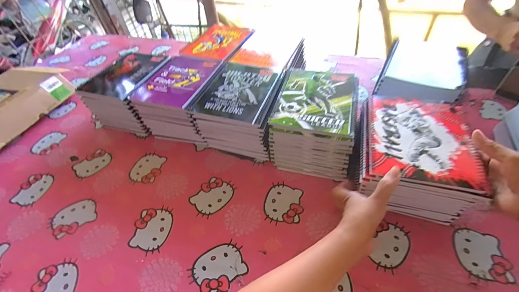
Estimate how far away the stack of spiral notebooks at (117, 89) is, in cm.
66.9
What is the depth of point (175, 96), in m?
0.571
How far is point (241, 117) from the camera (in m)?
0.525
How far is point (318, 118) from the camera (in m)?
0.478
